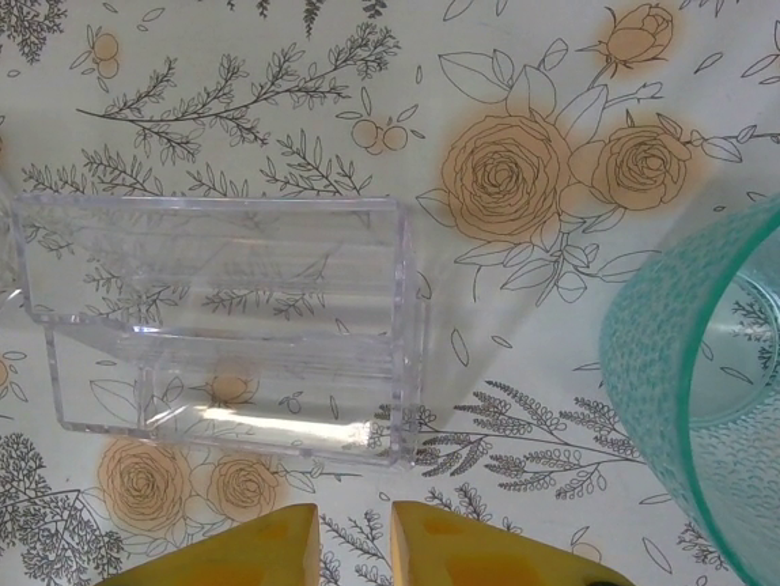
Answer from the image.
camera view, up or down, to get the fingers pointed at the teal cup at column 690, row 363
Up.
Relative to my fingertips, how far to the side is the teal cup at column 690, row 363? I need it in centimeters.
4.8 cm to the right.
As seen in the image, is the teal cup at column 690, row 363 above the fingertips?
Yes.
